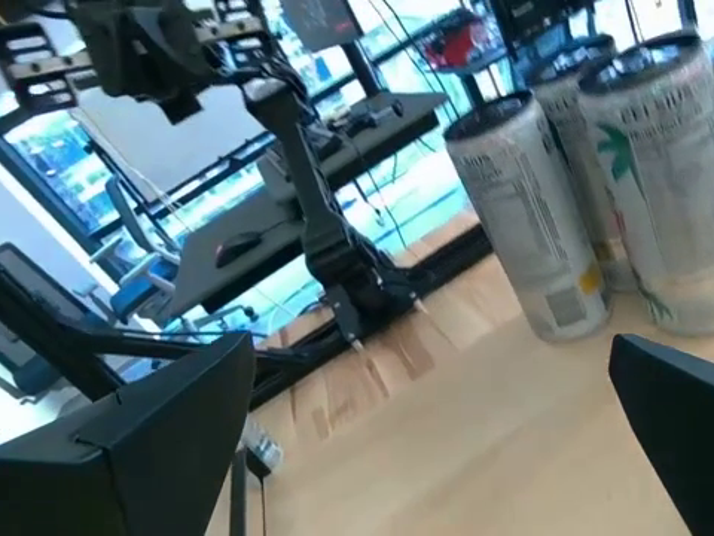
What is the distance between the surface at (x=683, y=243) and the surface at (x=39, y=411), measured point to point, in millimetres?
3643 mm
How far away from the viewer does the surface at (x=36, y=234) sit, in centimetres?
318.1 cm
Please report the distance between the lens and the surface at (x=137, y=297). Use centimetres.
282.5 cm
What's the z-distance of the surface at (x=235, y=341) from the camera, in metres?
0.099 m
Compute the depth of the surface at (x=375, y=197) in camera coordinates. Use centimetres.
360.6 cm
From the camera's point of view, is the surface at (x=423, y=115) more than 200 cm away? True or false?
False
